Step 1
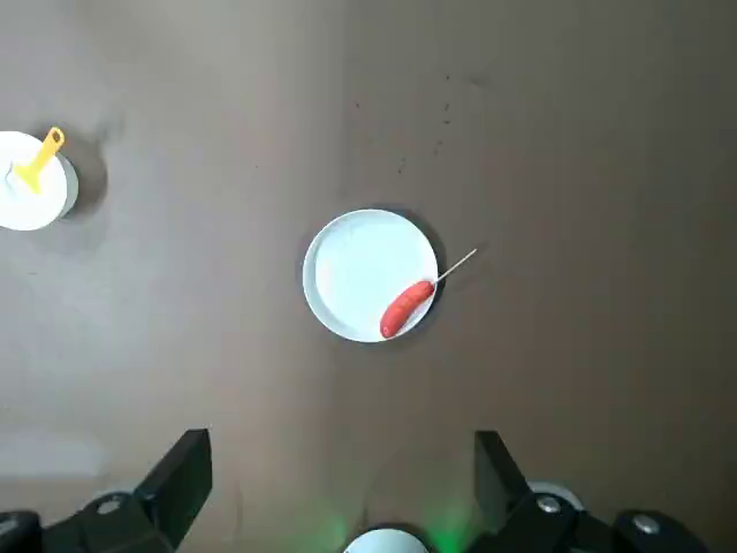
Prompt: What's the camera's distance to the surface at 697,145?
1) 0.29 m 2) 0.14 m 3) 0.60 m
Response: 3

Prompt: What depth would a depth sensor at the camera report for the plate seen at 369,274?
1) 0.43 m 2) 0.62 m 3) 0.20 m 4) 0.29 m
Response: 2

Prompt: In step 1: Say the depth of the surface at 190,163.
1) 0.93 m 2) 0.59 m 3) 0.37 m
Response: 2

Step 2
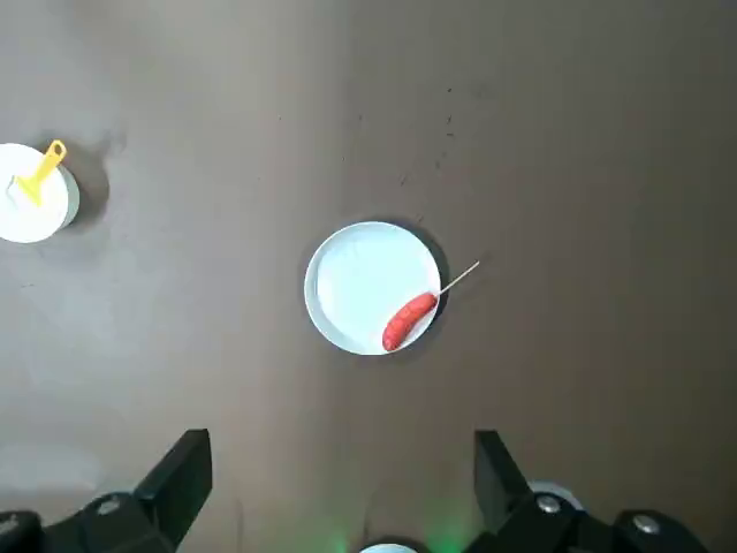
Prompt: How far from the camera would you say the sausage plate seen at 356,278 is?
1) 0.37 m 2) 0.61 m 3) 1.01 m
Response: 2

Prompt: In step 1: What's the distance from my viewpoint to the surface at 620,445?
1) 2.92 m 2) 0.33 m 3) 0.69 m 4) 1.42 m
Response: 3

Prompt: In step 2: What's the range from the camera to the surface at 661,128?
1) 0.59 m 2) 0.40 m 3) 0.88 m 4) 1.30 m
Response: 1

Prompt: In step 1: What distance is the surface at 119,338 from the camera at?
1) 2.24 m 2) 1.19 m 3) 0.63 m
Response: 3

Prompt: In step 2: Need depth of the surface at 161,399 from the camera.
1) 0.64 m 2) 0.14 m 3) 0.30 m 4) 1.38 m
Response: 1

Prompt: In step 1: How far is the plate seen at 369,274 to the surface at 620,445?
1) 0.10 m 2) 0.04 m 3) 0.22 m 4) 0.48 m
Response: 4

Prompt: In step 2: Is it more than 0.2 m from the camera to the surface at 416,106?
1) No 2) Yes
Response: 2

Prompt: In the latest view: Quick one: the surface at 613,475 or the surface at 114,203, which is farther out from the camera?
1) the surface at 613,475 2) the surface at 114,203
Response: 1

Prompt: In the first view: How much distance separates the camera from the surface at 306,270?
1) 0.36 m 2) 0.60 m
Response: 2

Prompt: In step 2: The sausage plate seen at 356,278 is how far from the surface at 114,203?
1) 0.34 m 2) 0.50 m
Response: 1

